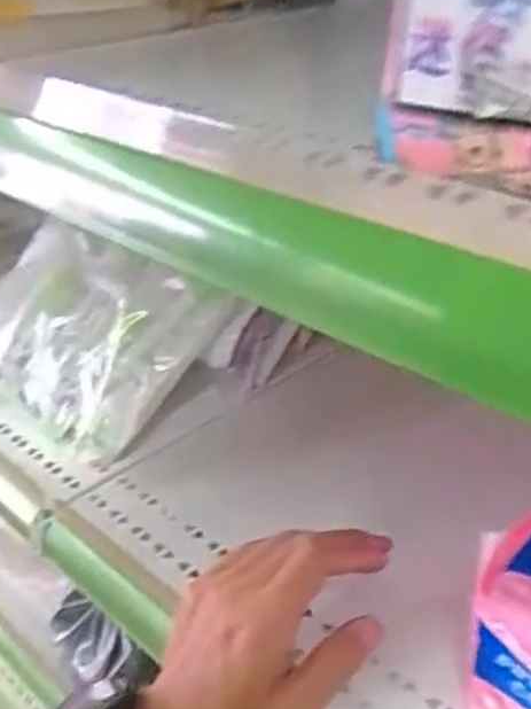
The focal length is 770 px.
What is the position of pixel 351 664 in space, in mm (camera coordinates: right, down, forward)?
(43, 157, 377)

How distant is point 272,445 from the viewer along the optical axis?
0.603 metres

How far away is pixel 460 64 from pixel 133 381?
16.34 inches

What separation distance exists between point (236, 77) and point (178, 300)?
17.4cm

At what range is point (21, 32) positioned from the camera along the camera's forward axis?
0.456 metres

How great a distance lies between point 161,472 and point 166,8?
31.6cm

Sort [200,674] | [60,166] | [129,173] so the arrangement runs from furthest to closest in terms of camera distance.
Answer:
[200,674]
[60,166]
[129,173]

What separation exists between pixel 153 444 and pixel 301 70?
0.324m

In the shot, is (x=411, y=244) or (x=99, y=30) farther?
(x=99, y=30)

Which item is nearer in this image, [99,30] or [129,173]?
[129,173]

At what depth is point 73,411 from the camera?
0.594 m

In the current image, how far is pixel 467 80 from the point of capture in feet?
0.691

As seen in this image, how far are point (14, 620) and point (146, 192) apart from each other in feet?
2.804

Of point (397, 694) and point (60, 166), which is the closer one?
point (60, 166)

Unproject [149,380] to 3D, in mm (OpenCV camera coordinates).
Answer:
(-86, 20, 582)

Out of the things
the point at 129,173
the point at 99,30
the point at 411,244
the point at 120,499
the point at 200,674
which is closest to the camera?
the point at 411,244

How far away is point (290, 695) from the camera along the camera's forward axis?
0.365 m

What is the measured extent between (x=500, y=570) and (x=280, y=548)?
4.65 inches

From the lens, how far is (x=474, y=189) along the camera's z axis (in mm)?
221

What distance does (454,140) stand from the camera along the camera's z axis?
21.8cm

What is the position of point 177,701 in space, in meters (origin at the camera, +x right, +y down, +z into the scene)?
(-0.045, 0.176, 0.381)

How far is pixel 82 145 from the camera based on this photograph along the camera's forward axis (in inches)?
11.96

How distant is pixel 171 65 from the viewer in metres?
0.546
